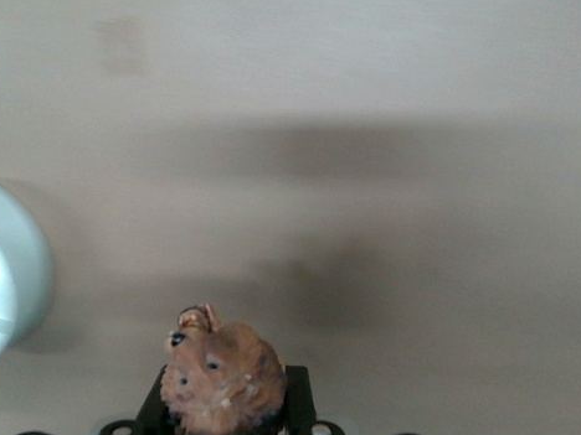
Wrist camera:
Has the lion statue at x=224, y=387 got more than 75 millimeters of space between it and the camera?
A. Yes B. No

A

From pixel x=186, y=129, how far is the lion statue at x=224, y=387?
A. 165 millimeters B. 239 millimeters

A

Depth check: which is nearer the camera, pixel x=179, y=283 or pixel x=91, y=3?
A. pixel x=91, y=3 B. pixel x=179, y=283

A

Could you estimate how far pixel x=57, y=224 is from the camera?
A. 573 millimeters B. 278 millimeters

B

